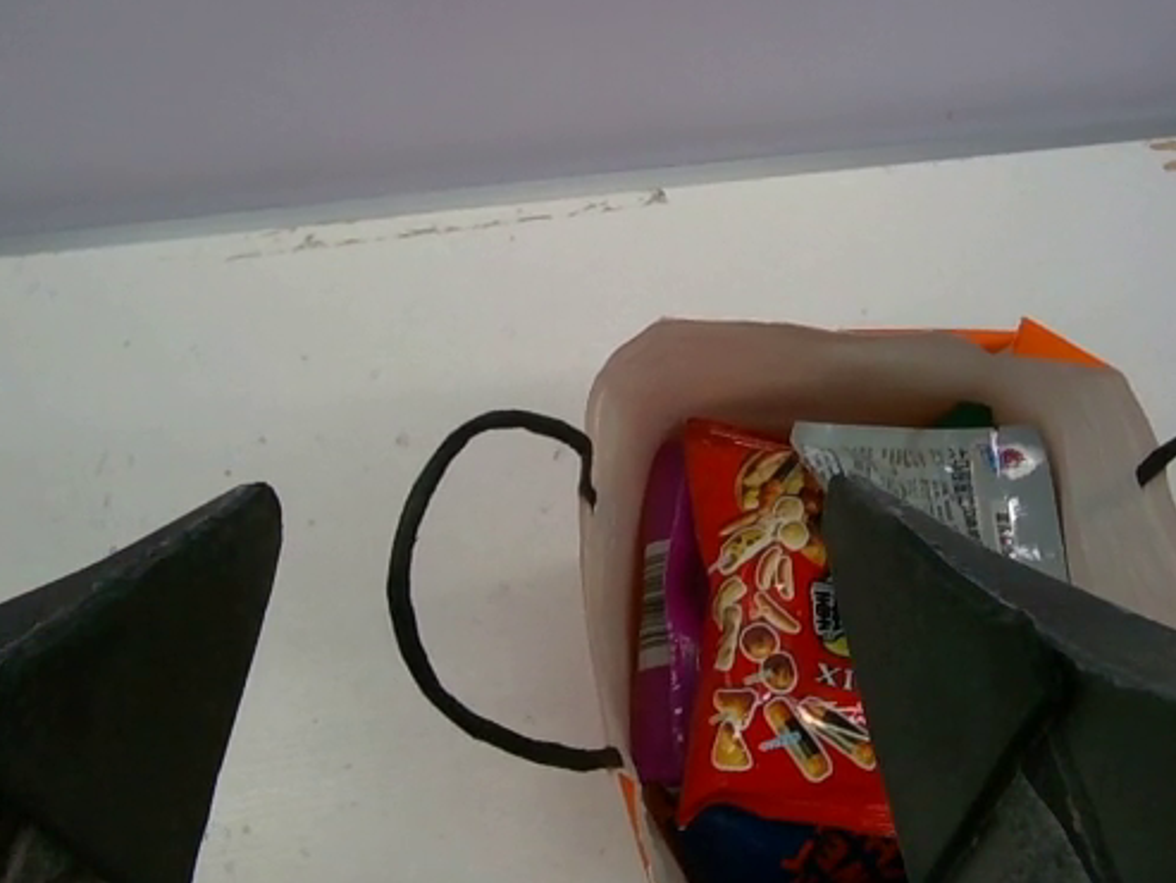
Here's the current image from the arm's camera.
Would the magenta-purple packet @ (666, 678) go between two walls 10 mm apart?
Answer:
no
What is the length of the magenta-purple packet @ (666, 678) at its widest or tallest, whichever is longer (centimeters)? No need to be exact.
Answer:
12 cm
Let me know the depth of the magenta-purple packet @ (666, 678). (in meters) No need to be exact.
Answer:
0.31 m
